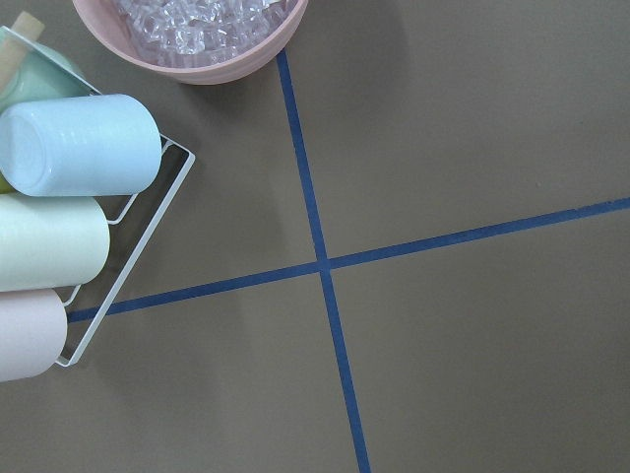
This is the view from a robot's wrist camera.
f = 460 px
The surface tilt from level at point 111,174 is 61 deg.
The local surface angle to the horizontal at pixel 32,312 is 46 deg.
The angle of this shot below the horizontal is 85 deg.
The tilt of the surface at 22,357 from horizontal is 53 deg.
